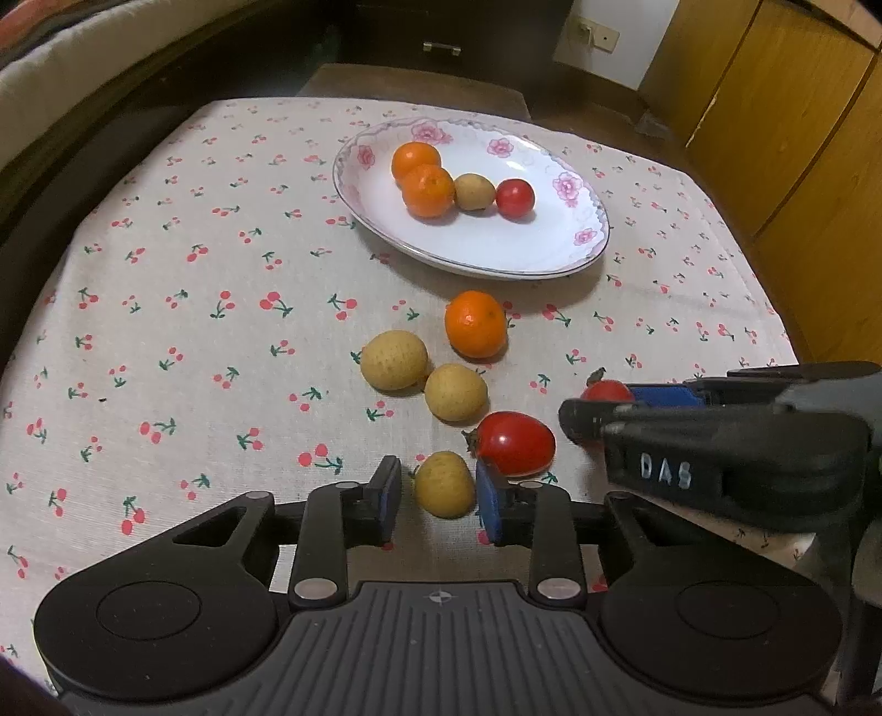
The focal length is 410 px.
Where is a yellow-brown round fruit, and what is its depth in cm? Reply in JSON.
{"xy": [442, 481], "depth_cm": 15.1}
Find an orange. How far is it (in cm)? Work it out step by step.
Position in the image: (476, 324)
Opposite edges: (476, 291), (476, 358)
Size in the image = 358 - 291 = 67 px
True size: about 3.4 cm
Depth = focal length * true size / size in the image = 410 * 3.4 / 67 = 20.8 cm
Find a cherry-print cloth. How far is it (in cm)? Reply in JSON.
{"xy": [182, 369], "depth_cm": 17.6}
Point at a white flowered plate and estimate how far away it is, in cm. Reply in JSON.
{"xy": [565, 234], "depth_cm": 26.8}
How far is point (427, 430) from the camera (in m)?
0.19
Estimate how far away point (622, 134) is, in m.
1.09
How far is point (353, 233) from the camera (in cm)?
24.3
